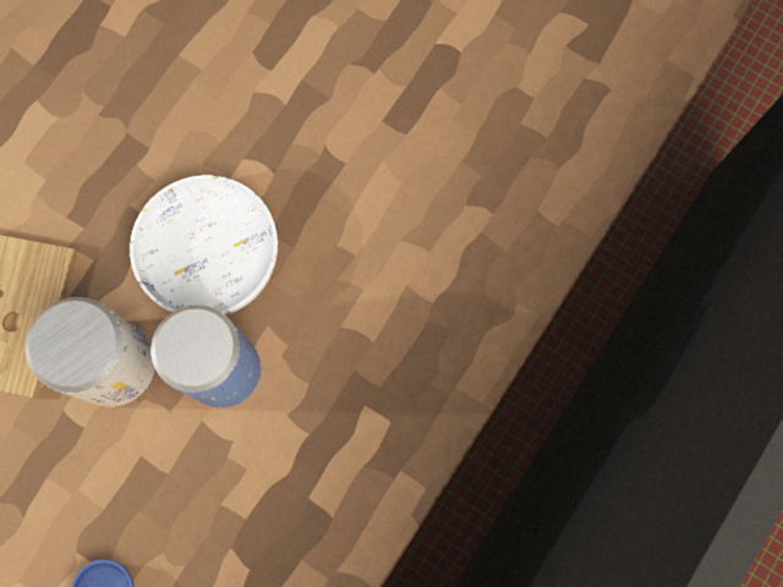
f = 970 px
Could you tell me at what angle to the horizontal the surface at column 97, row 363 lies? ~0 degrees
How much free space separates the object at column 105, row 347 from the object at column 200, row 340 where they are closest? ~25 mm
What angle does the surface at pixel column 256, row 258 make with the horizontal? ~0 degrees
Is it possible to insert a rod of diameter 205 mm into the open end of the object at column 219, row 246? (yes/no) no
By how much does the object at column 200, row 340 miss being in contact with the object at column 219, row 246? ~9 mm
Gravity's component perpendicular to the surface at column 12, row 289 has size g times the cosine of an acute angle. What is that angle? ~0 degrees
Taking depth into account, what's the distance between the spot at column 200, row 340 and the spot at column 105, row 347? ~75 mm
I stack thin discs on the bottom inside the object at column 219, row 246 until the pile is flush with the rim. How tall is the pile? ~21 mm
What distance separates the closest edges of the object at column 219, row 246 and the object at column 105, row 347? ~27 mm
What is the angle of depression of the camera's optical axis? ~77 degrees
